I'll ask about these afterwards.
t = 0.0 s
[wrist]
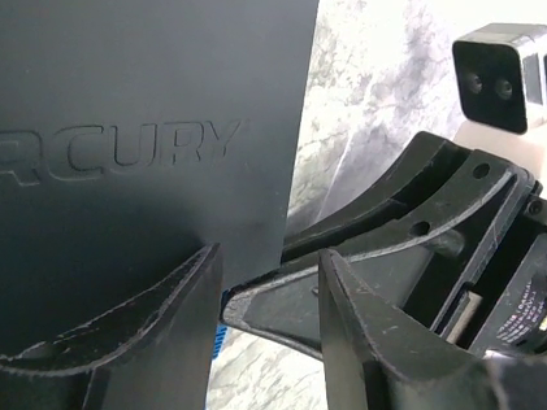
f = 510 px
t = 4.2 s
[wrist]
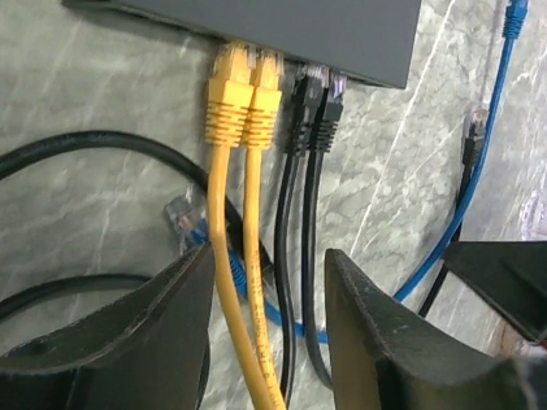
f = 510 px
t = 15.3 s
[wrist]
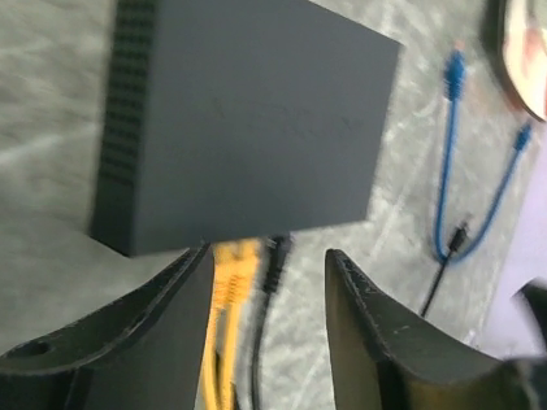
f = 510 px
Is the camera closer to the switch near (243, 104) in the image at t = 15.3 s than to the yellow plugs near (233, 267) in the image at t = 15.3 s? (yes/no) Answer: yes
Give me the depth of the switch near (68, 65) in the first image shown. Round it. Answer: 4 in
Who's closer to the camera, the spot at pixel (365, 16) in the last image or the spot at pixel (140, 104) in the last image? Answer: the spot at pixel (140, 104) in the last image
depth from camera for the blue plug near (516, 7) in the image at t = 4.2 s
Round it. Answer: 15 in
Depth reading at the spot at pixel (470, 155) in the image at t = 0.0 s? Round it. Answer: 8 in
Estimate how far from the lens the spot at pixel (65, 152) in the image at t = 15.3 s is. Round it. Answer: 7 in
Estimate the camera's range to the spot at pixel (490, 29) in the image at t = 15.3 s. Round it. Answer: 17 in
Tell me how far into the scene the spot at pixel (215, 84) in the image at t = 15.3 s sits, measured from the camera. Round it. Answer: 7 in
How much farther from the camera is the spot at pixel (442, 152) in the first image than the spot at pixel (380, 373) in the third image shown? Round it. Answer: 6 in
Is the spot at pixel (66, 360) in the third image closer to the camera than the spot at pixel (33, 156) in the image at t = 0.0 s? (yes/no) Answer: yes
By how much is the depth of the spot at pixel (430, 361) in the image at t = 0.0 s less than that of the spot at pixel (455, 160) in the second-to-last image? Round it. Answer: 12 in
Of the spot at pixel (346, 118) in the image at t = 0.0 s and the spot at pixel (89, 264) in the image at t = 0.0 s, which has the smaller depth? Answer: the spot at pixel (89, 264) in the image at t = 0.0 s
